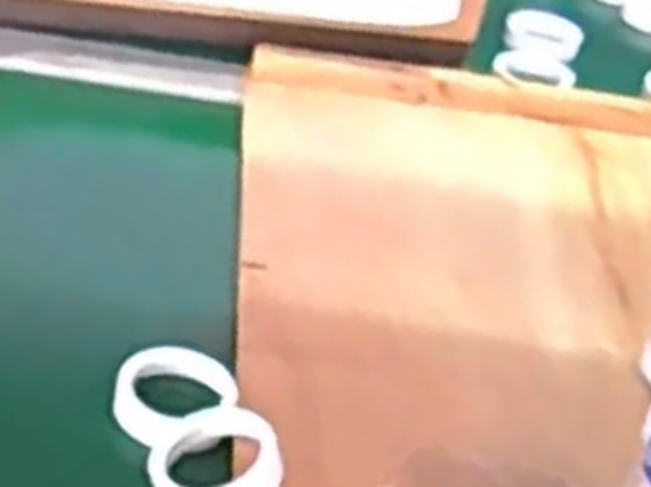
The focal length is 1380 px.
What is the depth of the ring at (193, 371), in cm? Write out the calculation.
Edges: (116, 424), (225, 366)
True size ≈ 5.6 cm
Size in pixels = √((225 − 116)² + (424 − 366)²) = 123 px
Distance from the camera = focal length × true size / size in pixels = 1380 × 5.6 / 123 = 62.8 cm
